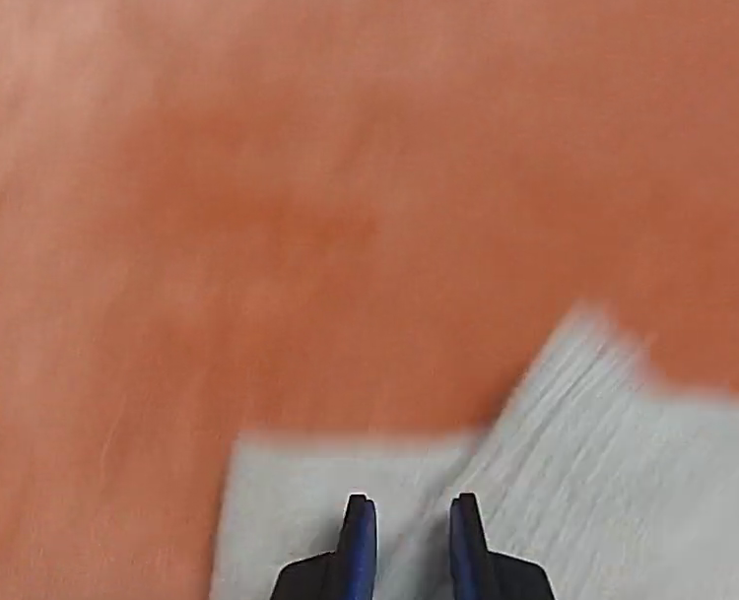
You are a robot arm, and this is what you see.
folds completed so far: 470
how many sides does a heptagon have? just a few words seven sides
How far does the point @ (661, 553) lie from the point of view of this shot? Use a full sentence. The estimated depth of the point @ (661, 553) from the camera is 14.3 cm.
In three-dimensional space, how far apart are the point at (155, 233) and the point at (95, 159)? Use a full sentence. Between the point at (155, 233) and the point at (95, 159), the distance is 4.4 cm.
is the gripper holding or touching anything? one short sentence The gripper is open with nothing held between its fingers, and I can't tell if the tips touch the pale fabric below.
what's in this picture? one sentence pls A wrist-camera view of a two-finger gripper above pale grey-white fabric, part of it ribbed, lying on a soft orange surface.
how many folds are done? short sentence 470 folds have been completed so far.
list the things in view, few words orange cloth-like surface, pale fabric, gripper fingers
